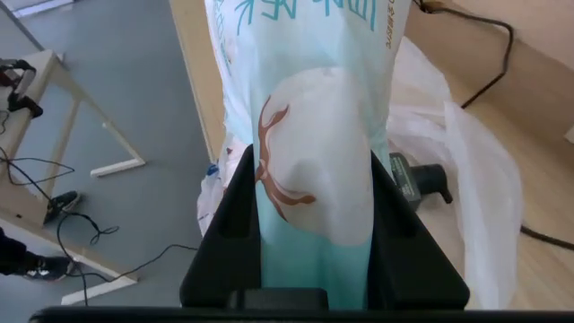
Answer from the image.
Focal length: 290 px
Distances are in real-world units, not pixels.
The distance from the point at 449,22 to the point at 51,262 is 164 cm.
The distance from the point at 166,160 to the point at 88,170 is 45 cm.
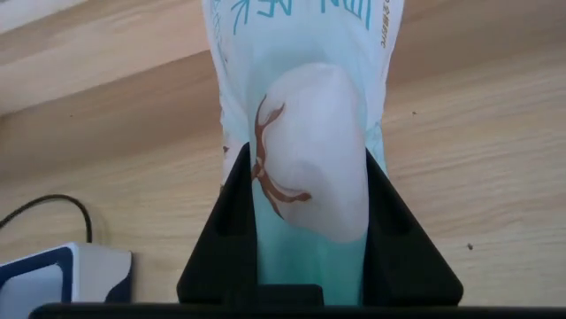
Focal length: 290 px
The distance from the point at 146,171 to the point at 19,176 is 19 cm.
The distance from the point at 193,133 to the point at 133,184 is 9 cm.
